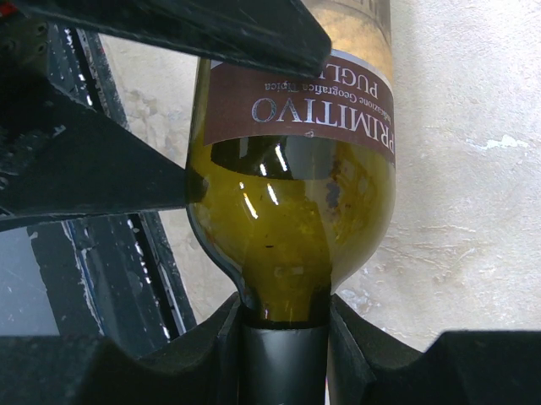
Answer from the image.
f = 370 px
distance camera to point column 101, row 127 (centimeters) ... 15.9
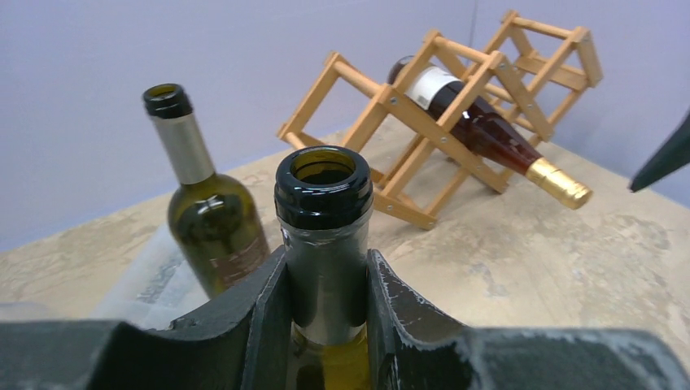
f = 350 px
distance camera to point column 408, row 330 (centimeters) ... 6.8
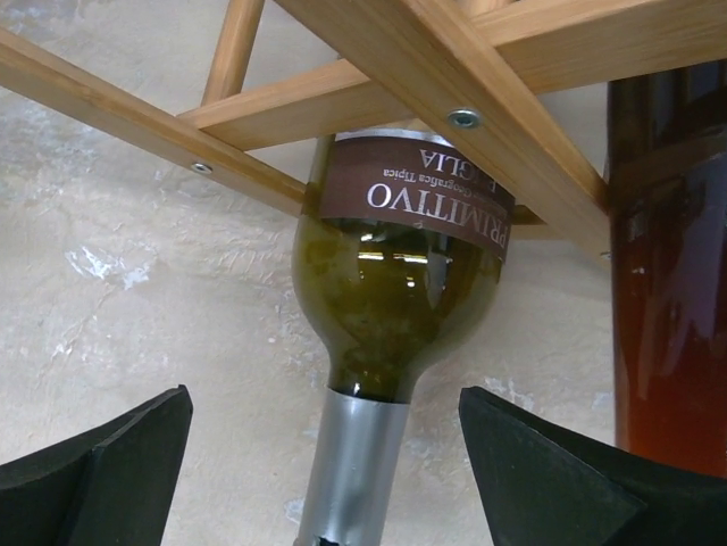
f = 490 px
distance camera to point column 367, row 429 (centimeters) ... 15.8
